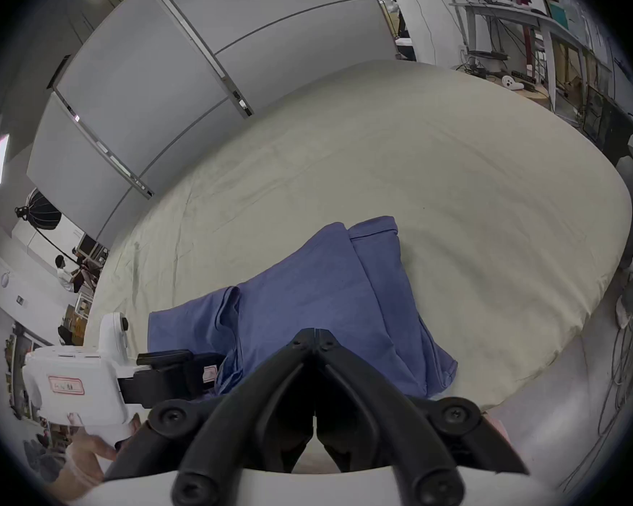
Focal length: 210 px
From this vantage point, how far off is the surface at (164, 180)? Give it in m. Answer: 1.239 m
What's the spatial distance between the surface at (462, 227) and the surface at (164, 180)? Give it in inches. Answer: 70.1 in
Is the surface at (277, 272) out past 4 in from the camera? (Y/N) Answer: Y
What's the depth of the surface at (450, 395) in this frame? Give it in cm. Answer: 11.9 cm
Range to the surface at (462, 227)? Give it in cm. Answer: 18.2 cm
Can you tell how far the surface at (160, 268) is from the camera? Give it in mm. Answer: 402 mm
